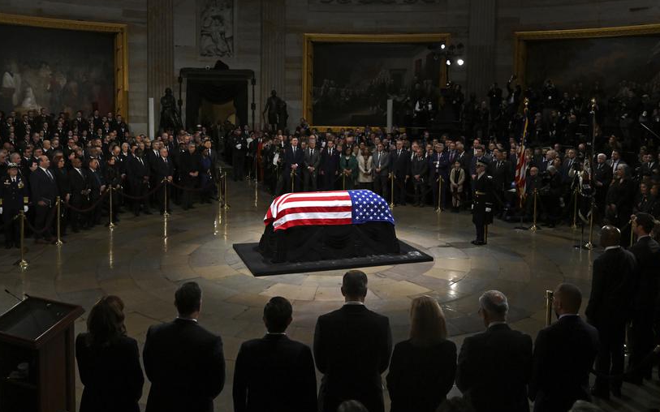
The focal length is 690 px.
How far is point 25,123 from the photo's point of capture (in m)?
20.4

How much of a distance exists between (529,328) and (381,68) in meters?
19.5

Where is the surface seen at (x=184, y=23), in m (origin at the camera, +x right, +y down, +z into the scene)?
(-5.57, -6.99, 26.59)

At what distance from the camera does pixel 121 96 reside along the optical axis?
996 inches

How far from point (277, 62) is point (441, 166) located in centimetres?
1178

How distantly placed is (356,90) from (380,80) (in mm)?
987

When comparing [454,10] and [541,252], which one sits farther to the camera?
[454,10]

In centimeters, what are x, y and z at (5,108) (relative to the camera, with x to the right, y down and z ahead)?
(-1044, -315, 2231)

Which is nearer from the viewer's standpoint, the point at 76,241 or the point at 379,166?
the point at 76,241

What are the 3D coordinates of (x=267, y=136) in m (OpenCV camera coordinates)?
(-2.02, -2.24, 22.31)

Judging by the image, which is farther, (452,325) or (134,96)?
(134,96)

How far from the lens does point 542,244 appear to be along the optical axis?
13.5 meters

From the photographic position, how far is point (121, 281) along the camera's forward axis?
1048cm

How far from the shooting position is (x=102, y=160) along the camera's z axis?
15.6 meters

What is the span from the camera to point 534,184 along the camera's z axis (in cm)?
1554

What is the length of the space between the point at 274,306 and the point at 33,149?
12.8 m

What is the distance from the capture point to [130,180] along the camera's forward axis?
16066 millimetres

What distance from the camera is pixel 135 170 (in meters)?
16.1

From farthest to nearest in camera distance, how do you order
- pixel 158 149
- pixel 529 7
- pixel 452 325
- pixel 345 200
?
1. pixel 529 7
2. pixel 158 149
3. pixel 345 200
4. pixel 452 325

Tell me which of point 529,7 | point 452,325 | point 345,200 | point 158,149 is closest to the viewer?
point 452,325

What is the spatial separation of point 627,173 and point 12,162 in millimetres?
11662

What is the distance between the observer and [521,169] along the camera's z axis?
48.1ft

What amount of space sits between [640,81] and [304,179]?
11.2 meters
